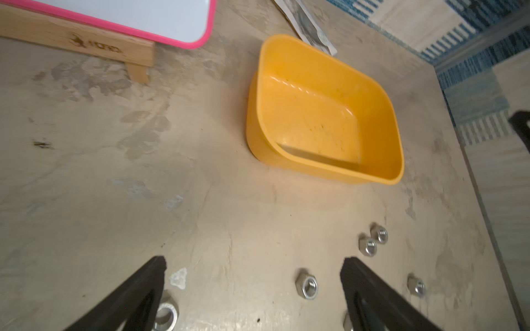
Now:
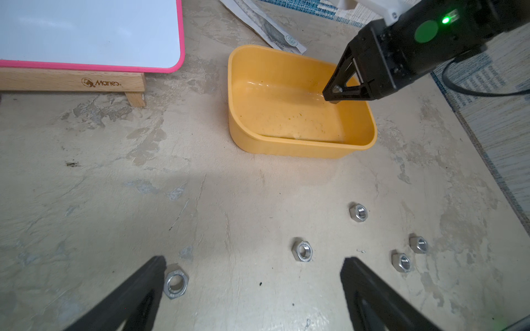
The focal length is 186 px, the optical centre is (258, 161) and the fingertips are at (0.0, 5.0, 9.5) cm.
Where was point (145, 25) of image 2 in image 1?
out of view
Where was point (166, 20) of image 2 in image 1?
out of view
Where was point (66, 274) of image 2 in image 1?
[18, 296]
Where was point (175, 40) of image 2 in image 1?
[200, 9]
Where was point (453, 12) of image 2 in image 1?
out of view
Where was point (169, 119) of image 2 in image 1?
[176, 105]
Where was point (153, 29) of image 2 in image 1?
out of view
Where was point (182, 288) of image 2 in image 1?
[169, 323]
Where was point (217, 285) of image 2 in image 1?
[210, 320]
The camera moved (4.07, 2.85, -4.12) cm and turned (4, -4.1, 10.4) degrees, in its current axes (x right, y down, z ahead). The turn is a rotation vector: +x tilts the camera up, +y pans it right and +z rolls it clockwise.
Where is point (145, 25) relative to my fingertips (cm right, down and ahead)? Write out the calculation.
Same point in image 1: out of view, so can't triangulate
Estimated depth ≈ 20.8 cm
Right of the camera ≈ -12.6 cm
Down from the camera ≈ -14.3 cm
Offset = (right, down, depth) − fingertips = (-12.6, -14.3, 20.8) − (0.0, 5.0, 9.5) = (-12.6, -19.3, 11.3) cm
Between the fingers? no
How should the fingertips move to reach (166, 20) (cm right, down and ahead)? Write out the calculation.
Same point in image 1: out of view, so can't triangulate
Estimated depth ≈ 21.1 cm
Right of the camera ≈ -10.4 cm
Down from the camera ≈ -15.1 cm
Offset = (right, down, depth) − fingertips = (-10.4, -15.1, 21.1) − (0.0, 5.0, 9.5) = (-10.4, -20.1, 11.6) cm
Between the fingers? no
